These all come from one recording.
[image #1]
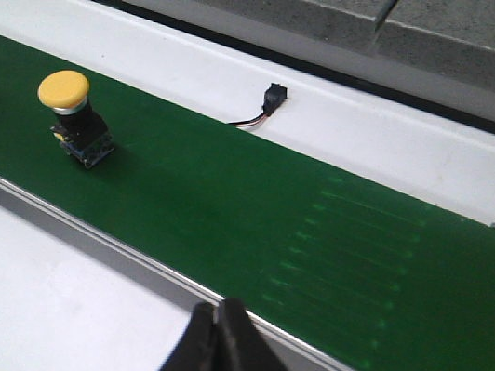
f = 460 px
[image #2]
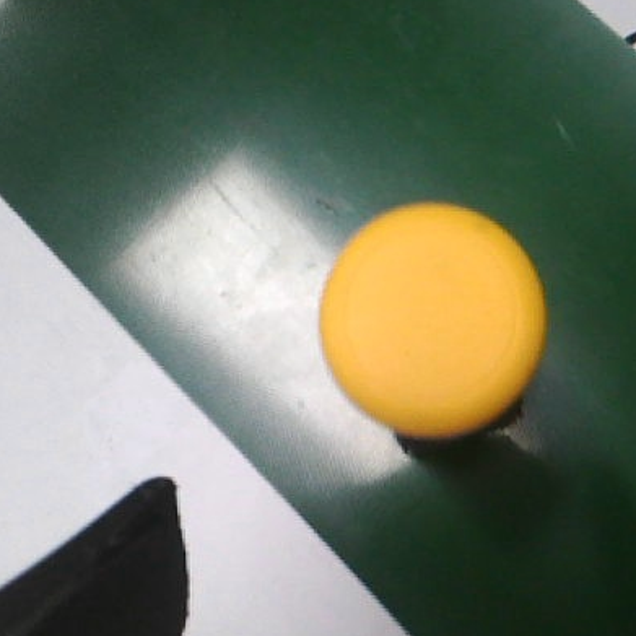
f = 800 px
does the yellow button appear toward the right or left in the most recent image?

right

